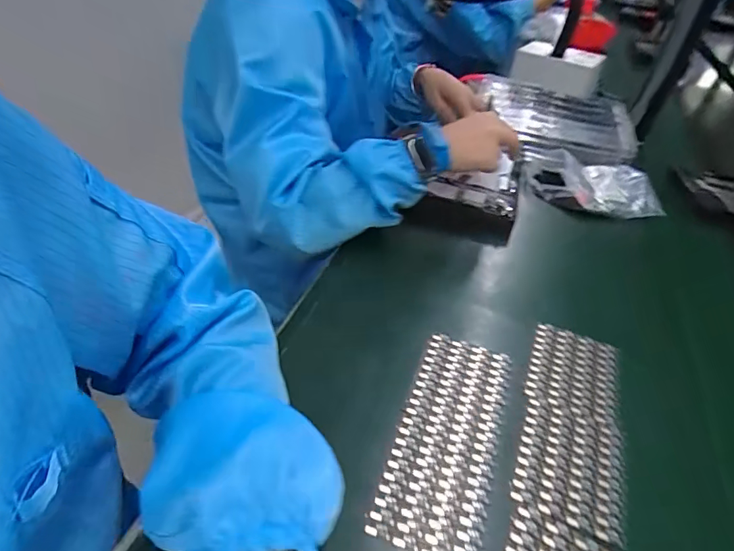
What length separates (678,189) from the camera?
0.777m

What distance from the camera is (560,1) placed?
6.339 feet

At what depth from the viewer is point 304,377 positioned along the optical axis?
0.377 m

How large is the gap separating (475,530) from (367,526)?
7.5cm

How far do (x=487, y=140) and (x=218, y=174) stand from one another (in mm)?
414

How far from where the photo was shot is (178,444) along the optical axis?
25.5 centimetres

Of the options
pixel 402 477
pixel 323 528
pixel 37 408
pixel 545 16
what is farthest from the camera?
pixel 545 16

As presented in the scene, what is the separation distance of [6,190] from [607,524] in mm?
413

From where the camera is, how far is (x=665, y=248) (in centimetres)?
79.0

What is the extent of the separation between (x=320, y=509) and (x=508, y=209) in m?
0.465

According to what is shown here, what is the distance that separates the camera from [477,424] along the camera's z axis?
0.370 m

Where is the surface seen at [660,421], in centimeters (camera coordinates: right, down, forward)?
(25.1, 12.5, 38.0)

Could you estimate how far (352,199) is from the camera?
521 millimetres

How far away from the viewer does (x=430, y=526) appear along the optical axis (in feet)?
1.001

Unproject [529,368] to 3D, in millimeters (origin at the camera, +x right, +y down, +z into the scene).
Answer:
(155, 89, 425)

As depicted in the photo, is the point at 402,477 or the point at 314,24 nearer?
the point at 402,477

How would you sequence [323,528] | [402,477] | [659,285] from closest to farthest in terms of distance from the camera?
[323,528] → [402,477] → [659,285]

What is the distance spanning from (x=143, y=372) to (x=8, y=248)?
14.3cm

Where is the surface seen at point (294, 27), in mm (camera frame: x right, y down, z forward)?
(-84, -288, 527)

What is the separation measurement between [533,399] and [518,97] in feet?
2.468

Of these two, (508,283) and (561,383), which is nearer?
(561,383)

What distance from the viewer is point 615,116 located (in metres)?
0.856

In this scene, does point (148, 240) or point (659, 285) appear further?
point (659, 285)
